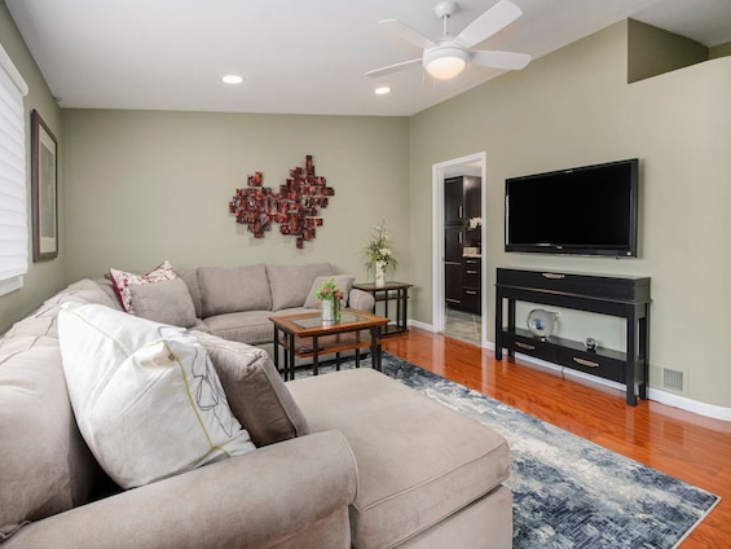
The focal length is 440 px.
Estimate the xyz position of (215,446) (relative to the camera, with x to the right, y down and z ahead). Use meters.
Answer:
(-0.36, 0.42, 1.07)

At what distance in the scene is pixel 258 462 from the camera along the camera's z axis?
3.45 feet

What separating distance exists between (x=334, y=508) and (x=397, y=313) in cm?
430

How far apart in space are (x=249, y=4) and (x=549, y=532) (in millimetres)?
3169

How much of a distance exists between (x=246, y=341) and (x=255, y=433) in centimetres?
279

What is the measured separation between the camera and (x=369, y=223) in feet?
18.2

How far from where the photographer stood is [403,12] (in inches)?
111

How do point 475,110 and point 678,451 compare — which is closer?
point 678,451

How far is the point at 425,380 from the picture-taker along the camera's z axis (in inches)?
144

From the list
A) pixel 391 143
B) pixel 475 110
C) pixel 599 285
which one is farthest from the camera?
pixel 391 143

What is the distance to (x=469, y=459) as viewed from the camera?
148cm

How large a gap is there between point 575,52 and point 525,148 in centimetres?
83

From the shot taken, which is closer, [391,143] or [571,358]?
[571,358]

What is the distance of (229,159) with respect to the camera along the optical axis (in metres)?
4.93

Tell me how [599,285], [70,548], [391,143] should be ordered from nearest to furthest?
[70,548] < [599,285] < [391,143]

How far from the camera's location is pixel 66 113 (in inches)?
174

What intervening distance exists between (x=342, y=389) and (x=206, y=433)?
1.03 meters

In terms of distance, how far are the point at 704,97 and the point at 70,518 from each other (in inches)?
147

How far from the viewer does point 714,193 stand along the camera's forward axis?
9.19 ft

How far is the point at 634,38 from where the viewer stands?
10.5 ft

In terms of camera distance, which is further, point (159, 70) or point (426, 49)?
point (159, 70)

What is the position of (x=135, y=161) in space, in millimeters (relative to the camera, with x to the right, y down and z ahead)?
(-2395, -1178, 4616)

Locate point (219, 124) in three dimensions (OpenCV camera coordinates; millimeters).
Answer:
(-1608, -1645, 4875)
